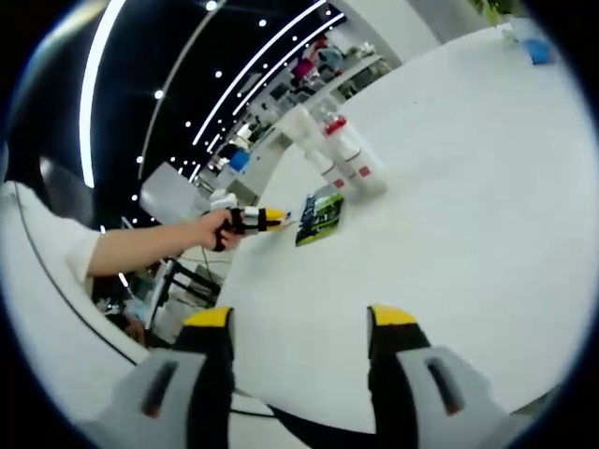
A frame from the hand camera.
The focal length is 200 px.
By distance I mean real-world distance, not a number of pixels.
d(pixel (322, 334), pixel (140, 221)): 585.6 cm
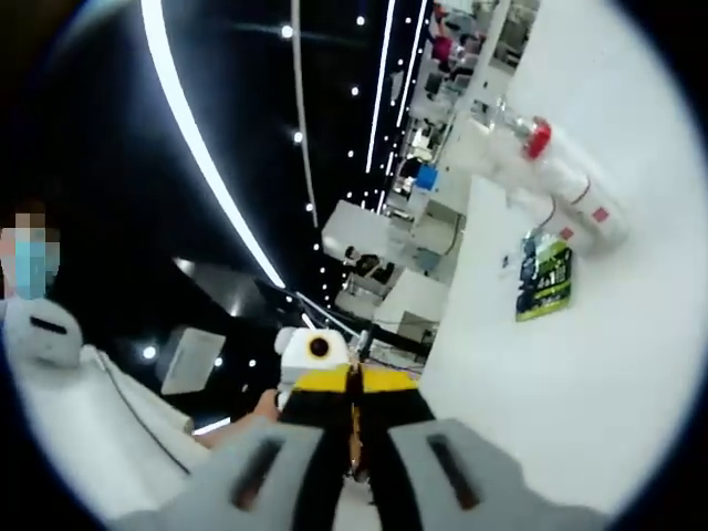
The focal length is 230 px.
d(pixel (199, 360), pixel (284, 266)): 247.2 cm
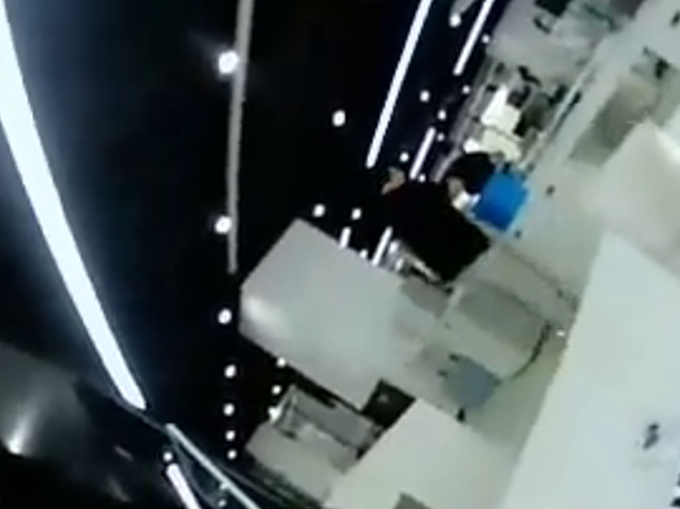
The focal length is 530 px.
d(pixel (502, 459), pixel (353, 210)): 389.7 cm
